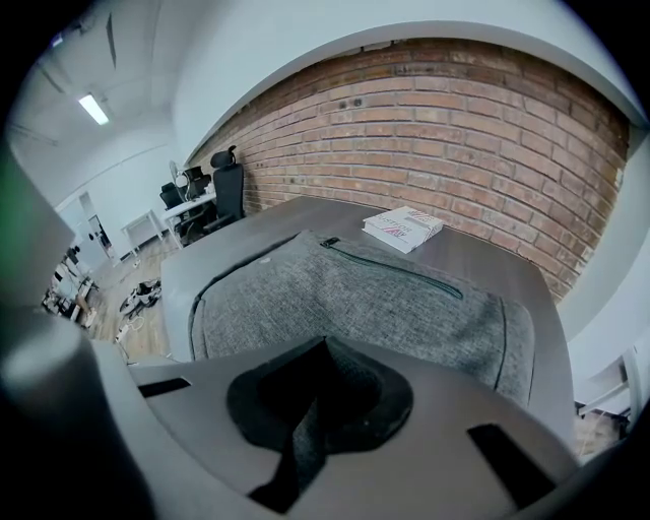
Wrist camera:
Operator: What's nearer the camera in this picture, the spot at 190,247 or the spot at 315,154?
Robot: the spot at 190,247
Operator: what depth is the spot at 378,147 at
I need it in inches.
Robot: 19.8 inches
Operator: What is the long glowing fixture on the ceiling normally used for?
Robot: It is used to light up the room.
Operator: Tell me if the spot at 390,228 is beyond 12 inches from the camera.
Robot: yes
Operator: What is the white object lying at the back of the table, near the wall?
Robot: It is a thick book with a white cover.
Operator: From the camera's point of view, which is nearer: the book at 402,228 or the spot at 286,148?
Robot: the book at 402,228
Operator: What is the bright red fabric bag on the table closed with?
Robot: The fabric bag is grey, not red, and it has a zipper.
